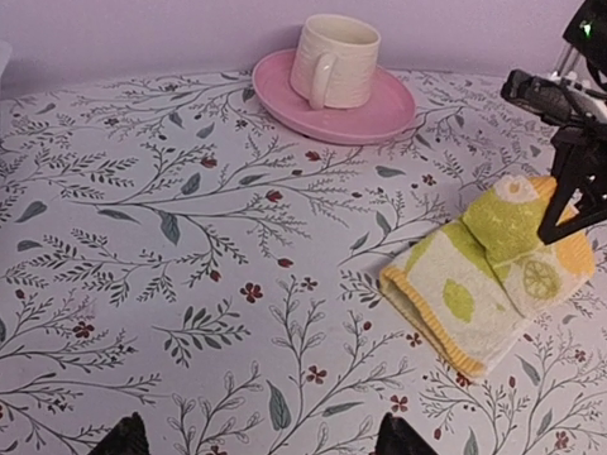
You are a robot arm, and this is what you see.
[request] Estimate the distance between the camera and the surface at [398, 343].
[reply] 0.313 meters
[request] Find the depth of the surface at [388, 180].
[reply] 0.433 meters
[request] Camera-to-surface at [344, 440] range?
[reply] 0.257 meters
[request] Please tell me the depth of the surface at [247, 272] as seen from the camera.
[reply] 0.330 meters
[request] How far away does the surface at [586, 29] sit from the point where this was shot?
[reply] 0.288 meters
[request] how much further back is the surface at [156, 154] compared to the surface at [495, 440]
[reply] 0.132 meters
